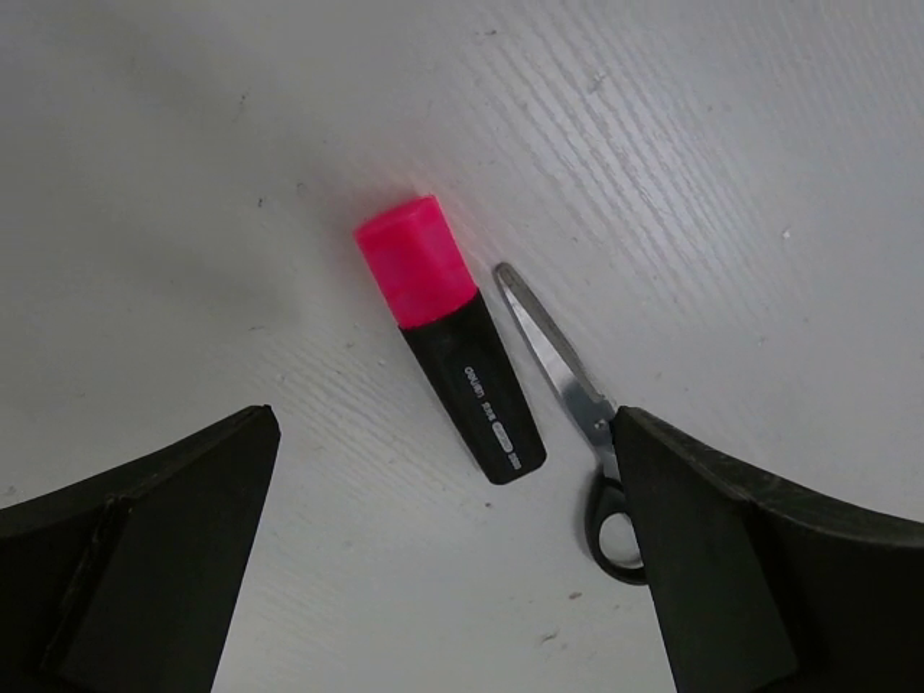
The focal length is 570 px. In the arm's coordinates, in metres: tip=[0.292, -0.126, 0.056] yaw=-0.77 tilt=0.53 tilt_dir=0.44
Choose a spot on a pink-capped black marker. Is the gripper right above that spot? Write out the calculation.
Pink-capped black marker: at (409, 246)
Going straight down, the gripper lands at: (427, 370)
Error right in the picture ~ -0.004 m
Error up in the picture ~ 0.040 m
Picture right, in the arm's axes = (cos(yaw), sin(yaw)) = (cos(-0.77), sin(-0.77)) = (0.718, -0.696)
Picture up, in the arm's axes = (-sin(yaw), cos(yaw)) = (0.696, 0.718)
Move = error right * picture right + error up * picture up = -0.004 * (0.718, -0.696) + 0.040 * (0.696, 0.718) = (0.025, 0.032) m
Target = tip + move = (0.292, -0.126) + (0.025, 0.032) = (0.317, -0.094) m
Distance to move = sqrt(0.025**2 + 0.032**2) = 0.041 m
Lined up (within 0.02 m)? 0.041 >= 0.02, so no
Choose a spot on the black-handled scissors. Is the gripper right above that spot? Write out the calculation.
Black-handled scissors: at (608, 526)
Going straight down, the gripper lands at: (427, 370)
Error right in the picture ~ 0.075 m
Error up in the picture ~ -0.086 m
Picture right, in the arm's axes = (cos(yaw), sin(yaw)) = (cos(-0.77), sin(-0.77)) = (0.718, -0.696)
Picture up, in the arm's axes = (-sin(yaw), cos(yaw)) = (0.696, 0.718)
Move = error right * picture right + error up * picture up = 0.075 * (0.718, -0.696) + (-0.086) * (0.696, 0.718) = (-0.006, -0.114) m
Target = tip + move = (0.292, -0.126) + (-0.006, -0.114) = (0.286, -0.240) m
Distance to move = sqrt((-0.006)**2 + (-0.114)**2) = 0.114 m
Lined up (within 0.02 m)? 0.114 >= 0.02, so no
